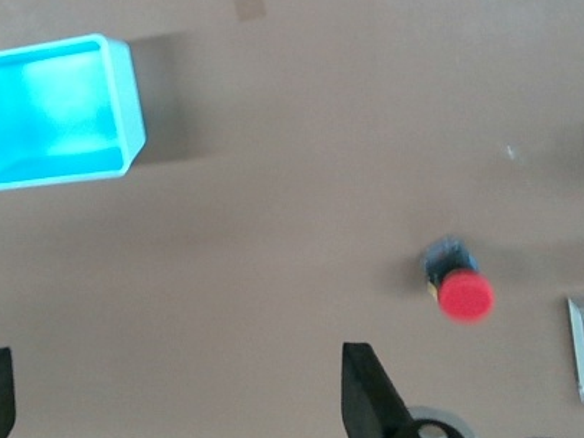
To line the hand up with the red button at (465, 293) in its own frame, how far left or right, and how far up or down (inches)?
7.4 inches right, 2.4 inches down.
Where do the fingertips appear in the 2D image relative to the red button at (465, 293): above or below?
Below.
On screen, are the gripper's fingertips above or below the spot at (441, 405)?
Above.
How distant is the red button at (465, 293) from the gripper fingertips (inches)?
11.9 inches.
